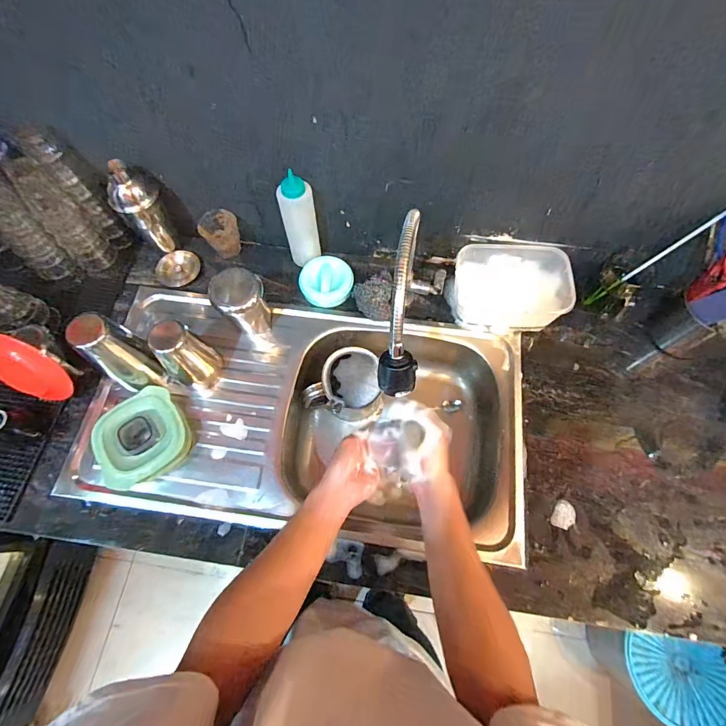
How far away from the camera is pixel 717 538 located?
599mm

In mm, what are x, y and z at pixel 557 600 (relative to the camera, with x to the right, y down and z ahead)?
(286, 349, 572)

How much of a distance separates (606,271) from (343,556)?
66.7cm

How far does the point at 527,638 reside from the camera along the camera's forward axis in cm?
135.2

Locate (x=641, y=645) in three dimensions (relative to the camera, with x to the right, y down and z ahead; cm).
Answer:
(76.5, 77.3, 106.7)

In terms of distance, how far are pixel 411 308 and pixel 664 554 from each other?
1.866ft

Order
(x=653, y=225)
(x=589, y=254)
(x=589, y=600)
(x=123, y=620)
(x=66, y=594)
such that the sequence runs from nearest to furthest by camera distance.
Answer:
(x=589, y=600)
(x=653, y=225)
(x=589, y=254)
(x=66, y=594)
(x=123, y=620)

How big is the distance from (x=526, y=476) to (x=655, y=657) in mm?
913

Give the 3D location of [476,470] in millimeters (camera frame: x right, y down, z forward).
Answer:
(214, 203, 731)

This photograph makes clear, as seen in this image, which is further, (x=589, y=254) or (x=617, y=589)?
(x=589, y=254)

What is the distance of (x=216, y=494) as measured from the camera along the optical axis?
2.075ft

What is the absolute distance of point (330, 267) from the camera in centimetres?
77.3

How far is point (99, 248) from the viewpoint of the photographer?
2.463ft

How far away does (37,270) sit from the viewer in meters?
0.727

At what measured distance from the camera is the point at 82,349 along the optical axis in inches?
22.33

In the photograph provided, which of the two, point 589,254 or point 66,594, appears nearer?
point 589,254

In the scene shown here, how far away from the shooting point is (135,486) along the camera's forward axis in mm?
608

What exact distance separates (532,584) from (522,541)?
58 mm

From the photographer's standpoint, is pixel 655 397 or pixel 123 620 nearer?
pixel 655 397

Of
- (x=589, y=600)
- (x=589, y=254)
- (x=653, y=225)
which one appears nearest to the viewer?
(x=589, y=600)

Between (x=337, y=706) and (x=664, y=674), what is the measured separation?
47.49 inches

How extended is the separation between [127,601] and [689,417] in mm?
1706

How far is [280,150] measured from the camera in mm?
635
